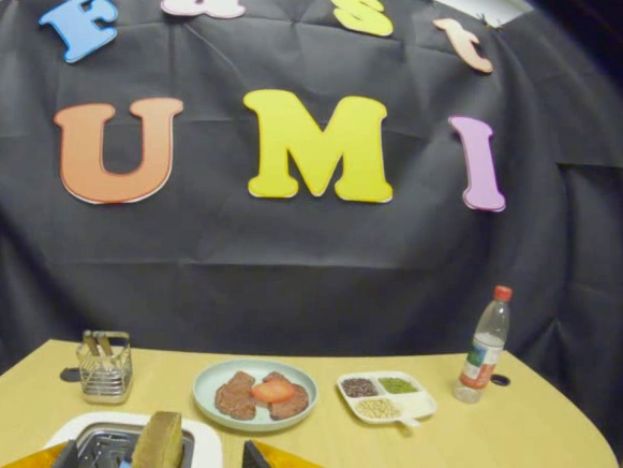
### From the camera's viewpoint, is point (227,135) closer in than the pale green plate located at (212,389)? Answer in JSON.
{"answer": false}

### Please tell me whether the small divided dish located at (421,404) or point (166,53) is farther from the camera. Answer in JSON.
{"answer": "point (166,53)"}

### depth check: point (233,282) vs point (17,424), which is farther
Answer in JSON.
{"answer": "point (233,282)"}

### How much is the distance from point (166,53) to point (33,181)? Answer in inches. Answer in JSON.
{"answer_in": 20.7}

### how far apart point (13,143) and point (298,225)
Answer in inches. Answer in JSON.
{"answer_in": 29.7}

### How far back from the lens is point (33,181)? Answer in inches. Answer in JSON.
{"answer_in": 24.9}

